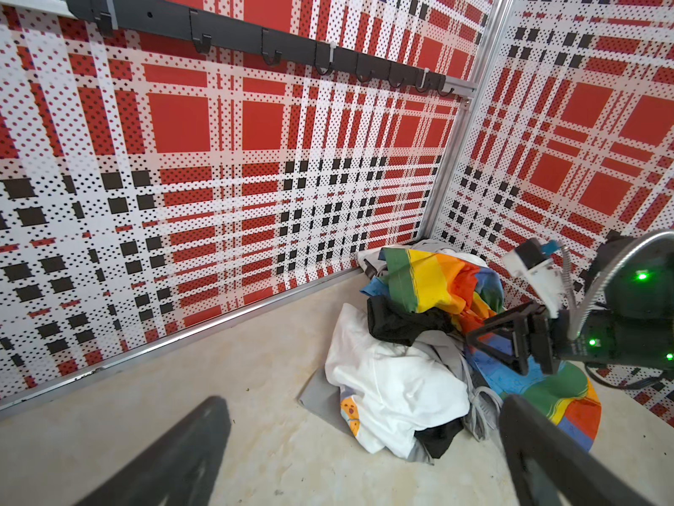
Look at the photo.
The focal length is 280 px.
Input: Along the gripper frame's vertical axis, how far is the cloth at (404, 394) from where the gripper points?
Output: Move the gripper 29.4 centimetres down.
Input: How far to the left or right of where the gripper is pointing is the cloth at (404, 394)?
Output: Around 6.6 centimetres to the right.
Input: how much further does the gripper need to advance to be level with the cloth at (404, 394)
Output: Around 23.6 centimetres forward.
